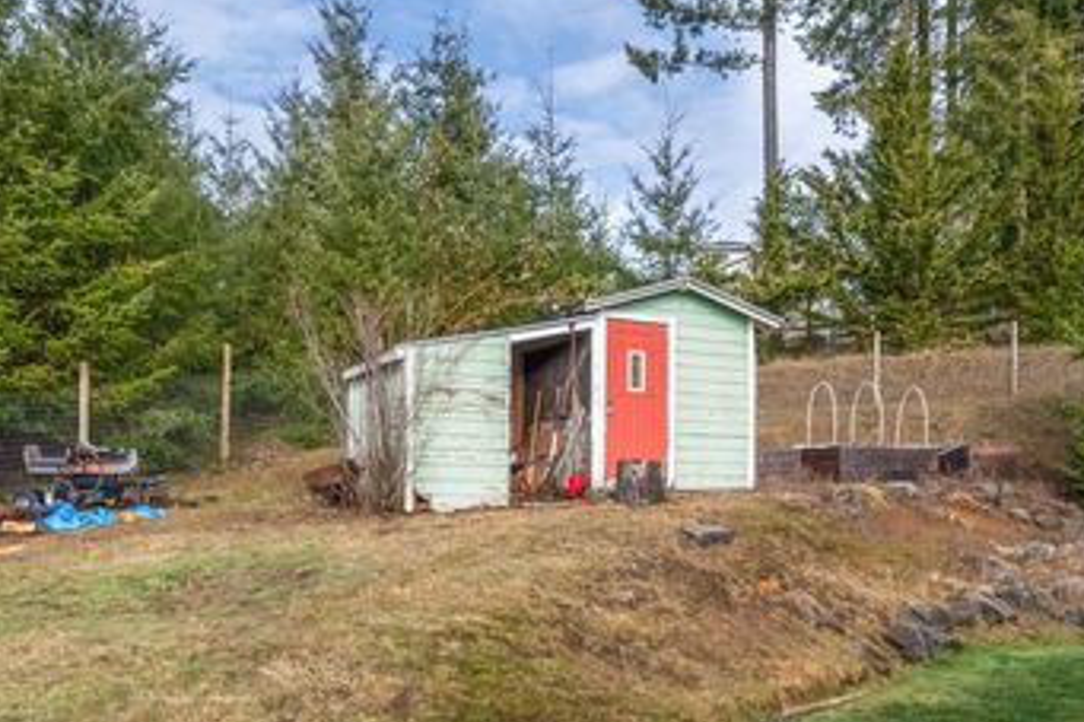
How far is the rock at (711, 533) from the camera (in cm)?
596.1
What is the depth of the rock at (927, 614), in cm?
544.5
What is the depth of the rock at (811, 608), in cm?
518.8
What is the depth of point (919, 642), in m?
5.117
